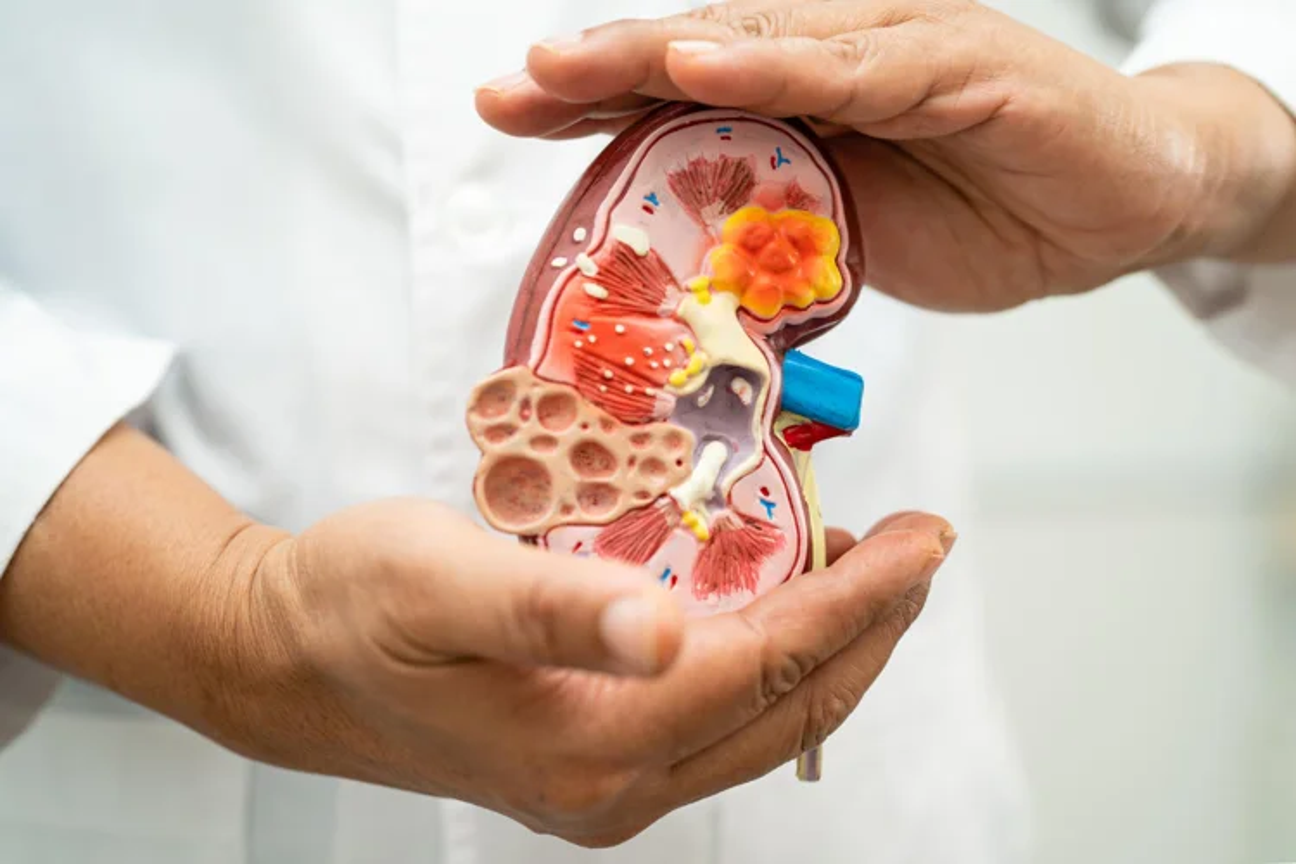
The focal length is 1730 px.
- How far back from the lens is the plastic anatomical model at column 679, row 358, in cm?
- 40.9 cm
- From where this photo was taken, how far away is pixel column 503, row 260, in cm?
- 47.5 cm
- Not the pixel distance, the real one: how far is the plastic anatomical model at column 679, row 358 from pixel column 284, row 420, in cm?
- 13.0 cm
